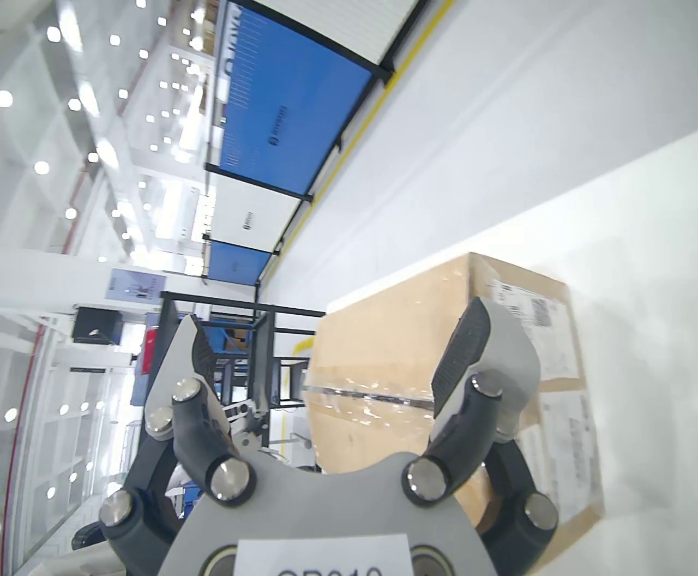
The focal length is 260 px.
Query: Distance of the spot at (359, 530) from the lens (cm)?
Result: 5.4 centimetres from the camera.
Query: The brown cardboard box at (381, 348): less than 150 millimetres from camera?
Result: No
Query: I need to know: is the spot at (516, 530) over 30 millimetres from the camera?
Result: Yes
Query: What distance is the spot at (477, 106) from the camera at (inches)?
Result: Roughly 44.1 inches from the viewpoint.
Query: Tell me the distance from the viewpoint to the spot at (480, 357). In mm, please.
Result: Its depth is about 76 millimetres.
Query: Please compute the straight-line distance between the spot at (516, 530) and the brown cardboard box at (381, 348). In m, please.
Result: Close to 0.224 metres.
